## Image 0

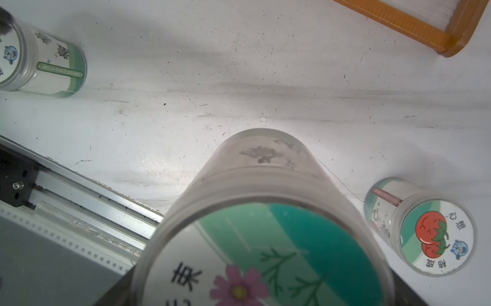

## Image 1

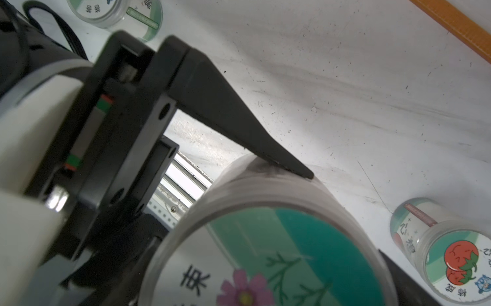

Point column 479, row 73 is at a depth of 264 mm.
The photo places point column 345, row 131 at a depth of 314 mm.
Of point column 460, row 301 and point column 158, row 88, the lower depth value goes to point column 158, row 88.
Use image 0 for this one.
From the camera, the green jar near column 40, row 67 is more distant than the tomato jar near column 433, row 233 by 53 mm.
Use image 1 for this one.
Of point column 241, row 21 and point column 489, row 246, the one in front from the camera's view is point column 489, row 246.
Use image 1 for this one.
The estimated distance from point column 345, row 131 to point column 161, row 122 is 283 mm.
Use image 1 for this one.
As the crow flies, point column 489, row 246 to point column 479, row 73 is 202 mm.
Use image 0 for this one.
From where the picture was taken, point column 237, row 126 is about 322 mm away.
